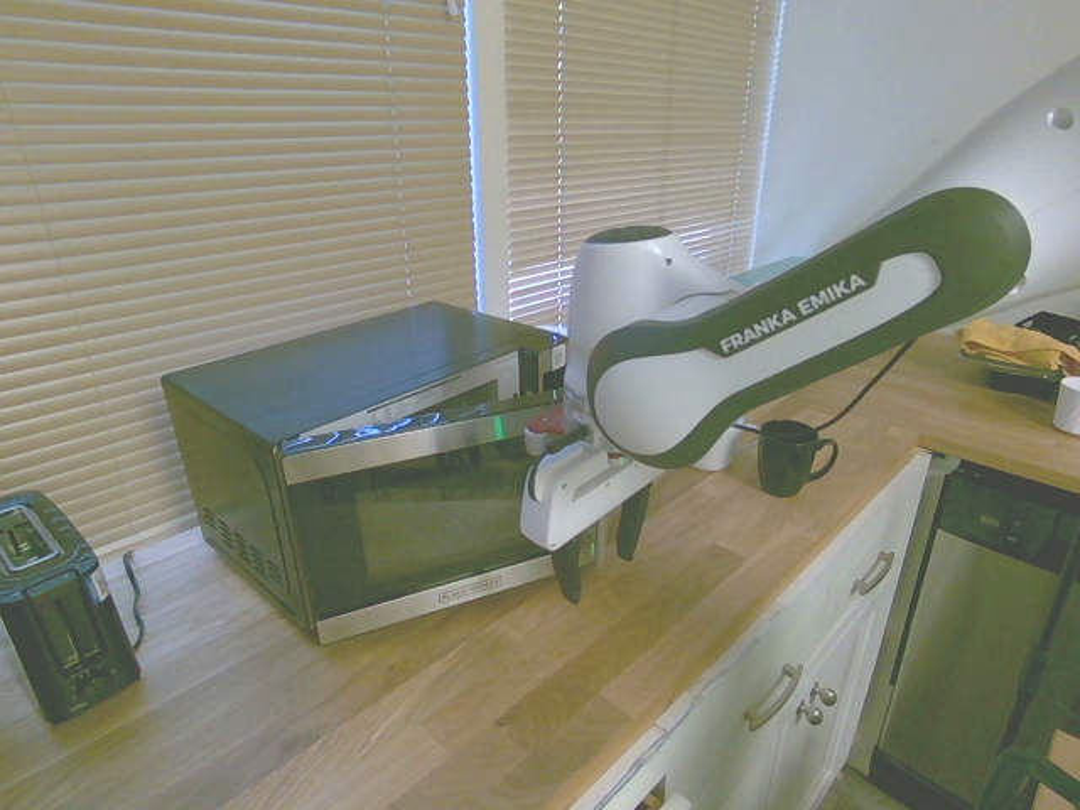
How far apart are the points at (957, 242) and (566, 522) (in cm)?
35.0
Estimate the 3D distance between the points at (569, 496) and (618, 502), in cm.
8.3
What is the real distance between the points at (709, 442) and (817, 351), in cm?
8.6
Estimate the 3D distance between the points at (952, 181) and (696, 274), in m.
0.188
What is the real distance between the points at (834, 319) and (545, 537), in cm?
29.6
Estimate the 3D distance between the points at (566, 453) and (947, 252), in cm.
31.4
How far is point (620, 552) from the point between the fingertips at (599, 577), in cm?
4.1
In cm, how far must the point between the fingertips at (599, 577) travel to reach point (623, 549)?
4.2
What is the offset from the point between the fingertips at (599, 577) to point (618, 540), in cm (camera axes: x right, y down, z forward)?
2.1, -3.3, 2.2
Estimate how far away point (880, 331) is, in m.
0.346
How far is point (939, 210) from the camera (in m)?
0.322
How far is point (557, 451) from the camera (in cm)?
54.6
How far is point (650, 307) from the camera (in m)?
0.511
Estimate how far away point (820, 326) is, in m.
0.359
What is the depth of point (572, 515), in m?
0.571
